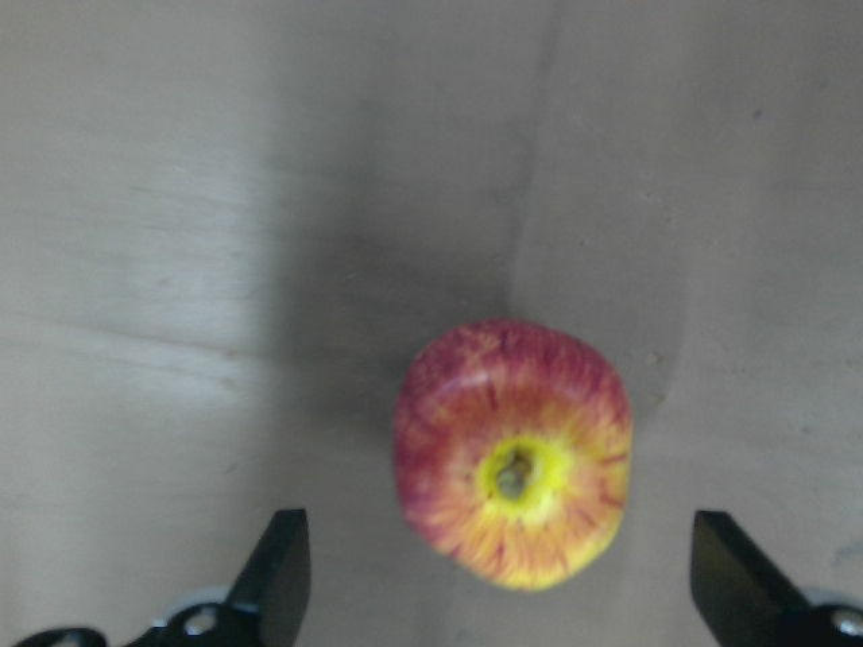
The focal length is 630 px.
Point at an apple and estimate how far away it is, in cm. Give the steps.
Position in the image: (514, 417)
Edges: (500, 585), (522, 322)
Size in pixels = √((522 − 500)² + (585 − 322)²) = 264 px
True size ≈ 8.1 cm
Distance from the camera = focal length × true size ÷ size in pixels = 630 × 8.1 ÷ 264 = 19.3 cm
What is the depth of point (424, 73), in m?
0.221
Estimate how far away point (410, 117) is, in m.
0.225
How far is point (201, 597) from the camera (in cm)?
28.5
